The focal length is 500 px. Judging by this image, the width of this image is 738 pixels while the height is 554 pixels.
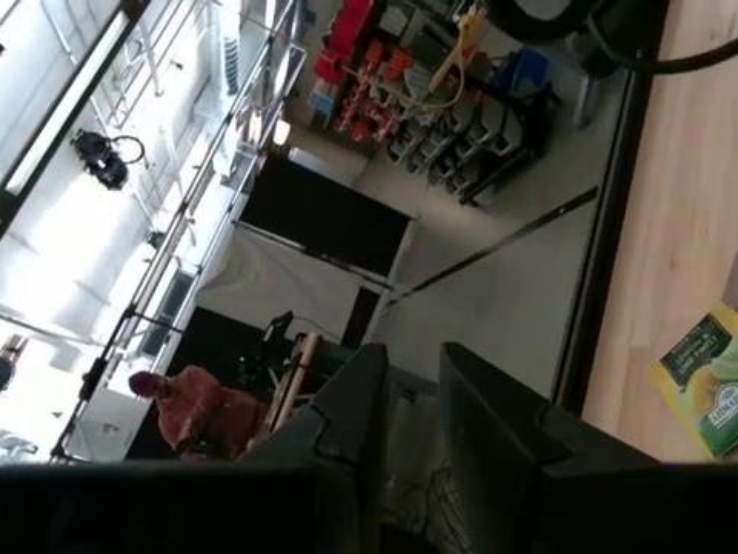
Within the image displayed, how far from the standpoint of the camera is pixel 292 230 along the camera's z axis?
16.171ft

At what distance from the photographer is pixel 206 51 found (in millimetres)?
4760

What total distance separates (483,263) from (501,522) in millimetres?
3060

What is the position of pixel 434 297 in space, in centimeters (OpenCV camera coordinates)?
(48.5, 15.5, 370.9)

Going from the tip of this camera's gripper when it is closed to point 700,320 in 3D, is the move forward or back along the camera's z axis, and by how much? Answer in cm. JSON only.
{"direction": "forward", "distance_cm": 20.2}

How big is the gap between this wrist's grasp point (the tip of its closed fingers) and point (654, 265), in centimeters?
34.4

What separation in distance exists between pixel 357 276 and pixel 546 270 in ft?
9.25

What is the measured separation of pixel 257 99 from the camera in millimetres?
4897

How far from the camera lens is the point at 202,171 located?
15.998 feet

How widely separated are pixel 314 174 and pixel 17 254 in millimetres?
2650

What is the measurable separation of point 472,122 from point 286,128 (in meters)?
2.52

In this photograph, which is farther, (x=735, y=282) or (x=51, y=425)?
(x=51, y=425)

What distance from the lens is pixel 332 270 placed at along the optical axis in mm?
4921

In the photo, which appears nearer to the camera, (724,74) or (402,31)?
(724,74)

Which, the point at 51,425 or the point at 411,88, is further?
the point at 51,425

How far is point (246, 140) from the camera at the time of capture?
4947 millimetres

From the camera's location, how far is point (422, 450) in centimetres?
256.1

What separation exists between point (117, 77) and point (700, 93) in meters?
4.32

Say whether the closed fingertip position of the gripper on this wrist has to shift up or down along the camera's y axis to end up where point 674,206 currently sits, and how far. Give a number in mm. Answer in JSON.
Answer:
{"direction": "up", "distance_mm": 75}

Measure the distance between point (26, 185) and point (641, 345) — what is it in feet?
8.90

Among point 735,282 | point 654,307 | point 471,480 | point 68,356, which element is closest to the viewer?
point 471,480

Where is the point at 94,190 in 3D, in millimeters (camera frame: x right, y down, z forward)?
(-2269, -717, 4097)

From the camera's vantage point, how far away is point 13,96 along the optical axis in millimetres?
3018

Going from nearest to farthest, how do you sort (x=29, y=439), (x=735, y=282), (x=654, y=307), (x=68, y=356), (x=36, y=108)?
(x=735, y=282), (x=654, y=307), (x=36, y=108), (x=29, y=439), (x=68, y=356)

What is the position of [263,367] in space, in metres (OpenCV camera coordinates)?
(-0.687, 0.586, 3.241)

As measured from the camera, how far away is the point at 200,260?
188.96 inches

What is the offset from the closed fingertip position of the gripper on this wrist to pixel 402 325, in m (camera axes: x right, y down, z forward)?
(0.267, 0.388, 4.092)
